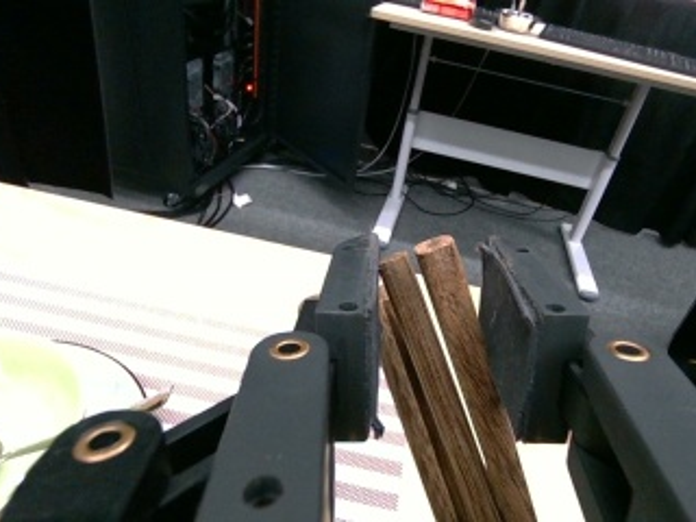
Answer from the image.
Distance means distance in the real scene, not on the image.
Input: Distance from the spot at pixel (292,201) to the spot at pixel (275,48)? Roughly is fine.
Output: Around 59 centimeters.
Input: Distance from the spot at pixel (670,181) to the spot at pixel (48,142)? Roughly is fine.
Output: Around 219 centimeters.
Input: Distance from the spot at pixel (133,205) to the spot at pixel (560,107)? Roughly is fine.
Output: Around 157 centimeters.
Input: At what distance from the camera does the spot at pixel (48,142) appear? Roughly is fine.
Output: Its depth is about 142 centimeters.
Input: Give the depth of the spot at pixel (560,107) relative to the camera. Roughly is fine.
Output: The depth is 173 centimeters.
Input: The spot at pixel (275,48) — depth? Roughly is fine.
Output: 185 centimeters from the camera.
